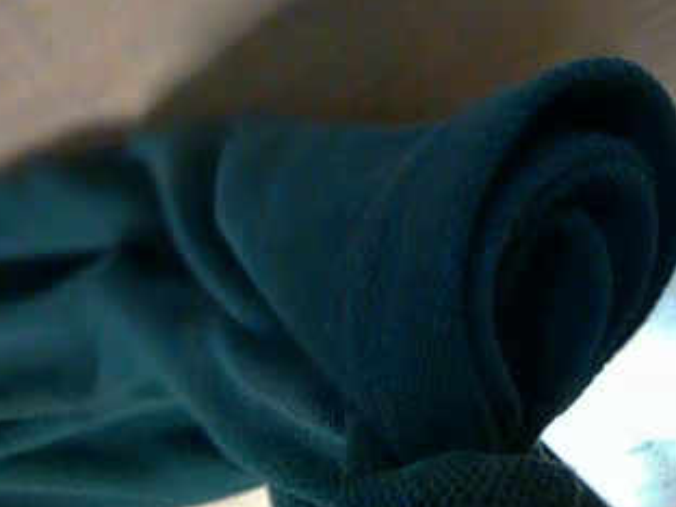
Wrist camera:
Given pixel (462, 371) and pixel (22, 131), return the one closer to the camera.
pixel (462, 371)
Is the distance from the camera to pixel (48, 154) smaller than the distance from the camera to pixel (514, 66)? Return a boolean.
False
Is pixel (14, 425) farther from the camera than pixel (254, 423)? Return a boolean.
True
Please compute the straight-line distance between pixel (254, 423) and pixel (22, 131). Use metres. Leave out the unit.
0.138
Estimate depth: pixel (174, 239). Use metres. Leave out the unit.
0.268
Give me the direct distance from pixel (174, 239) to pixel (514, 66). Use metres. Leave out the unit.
0.136
